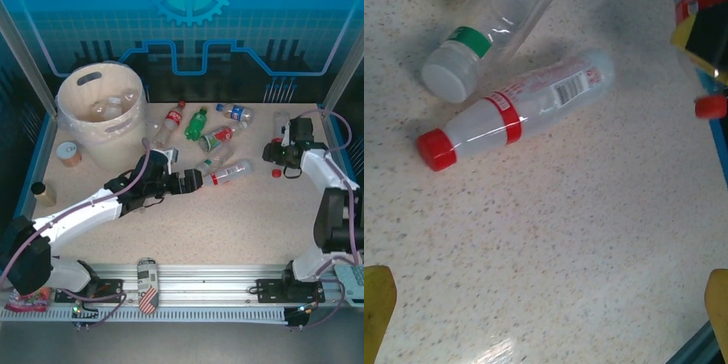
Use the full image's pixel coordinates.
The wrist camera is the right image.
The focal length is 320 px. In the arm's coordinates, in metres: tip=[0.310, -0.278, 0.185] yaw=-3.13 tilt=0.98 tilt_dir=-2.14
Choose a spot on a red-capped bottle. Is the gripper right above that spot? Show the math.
Red-capped bottle: at (521, 110)
Spot straight below the gripper: (397, 273)
Gap right in the image: about 0.066 m
Gap up in the image: about 0.128 m
Image right, in the arm's axes = (cos(yaw), sin(yaw)) = (cos(-3.13), sin(-3.13)) = (-1.000, -0.012)
Image up, in the arm's axes = (-sin(yaw), cos(yaw)) = (0.012, -1.000)
Move = gap right * image right + gap up * image up = 0.066 * (-1.000, -0.012) + 0.128 * (0.012, -1.000) = (-0.064, -0.129) m
New position = tip + move = (0.310, -0.278) + (-0.064, -0.129) = (0.246, -0.407) m
Length of the move = sqrt((-0.064)^2 + (-0.129)^2) = 0.144 m
Lined up (within 0.02 m)? 0.144 >= 0.02, so no
